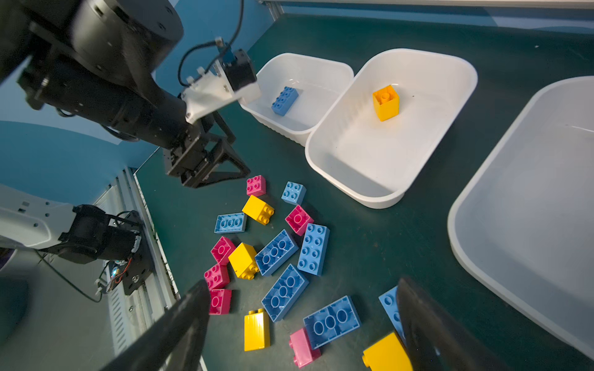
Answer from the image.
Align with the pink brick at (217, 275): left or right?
left
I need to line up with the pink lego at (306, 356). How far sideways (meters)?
right 0.010
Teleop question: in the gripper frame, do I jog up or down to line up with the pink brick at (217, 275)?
down
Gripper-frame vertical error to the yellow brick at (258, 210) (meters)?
down 0.133
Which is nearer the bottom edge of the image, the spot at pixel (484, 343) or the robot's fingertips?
the spot at pixel (484, 343)
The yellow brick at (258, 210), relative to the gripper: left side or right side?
left
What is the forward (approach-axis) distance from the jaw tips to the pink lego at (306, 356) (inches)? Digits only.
2.4
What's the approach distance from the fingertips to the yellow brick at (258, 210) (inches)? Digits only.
9.2
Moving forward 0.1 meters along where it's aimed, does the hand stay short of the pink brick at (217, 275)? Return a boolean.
true
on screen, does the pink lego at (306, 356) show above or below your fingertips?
below
